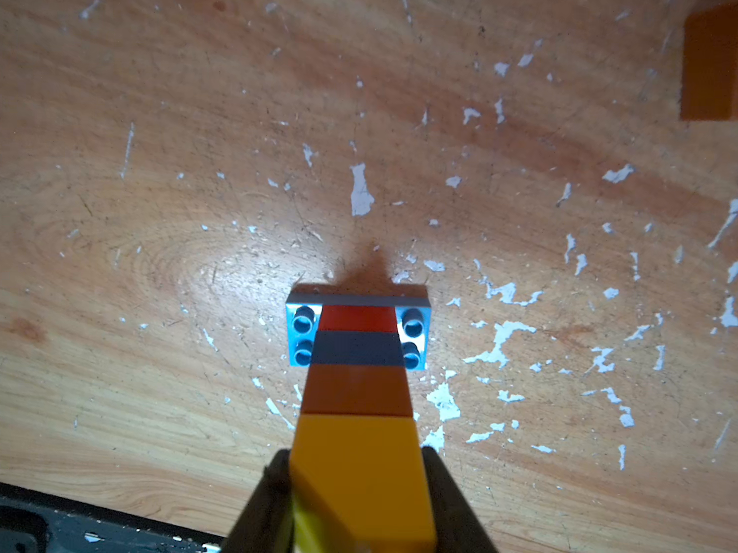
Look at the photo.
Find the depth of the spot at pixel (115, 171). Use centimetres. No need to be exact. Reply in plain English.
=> Depth: 13 centimeters.
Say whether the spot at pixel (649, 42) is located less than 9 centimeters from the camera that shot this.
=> Nope.
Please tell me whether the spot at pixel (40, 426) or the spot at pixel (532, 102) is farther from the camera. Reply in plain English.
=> The more distant is the spot at pixel (40, 426).
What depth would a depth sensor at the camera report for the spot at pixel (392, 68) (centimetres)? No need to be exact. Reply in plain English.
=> Looks like 12 centimeters.
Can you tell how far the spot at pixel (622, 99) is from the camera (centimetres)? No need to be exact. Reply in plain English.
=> Roughly 12 centimeters from the viewpoint.
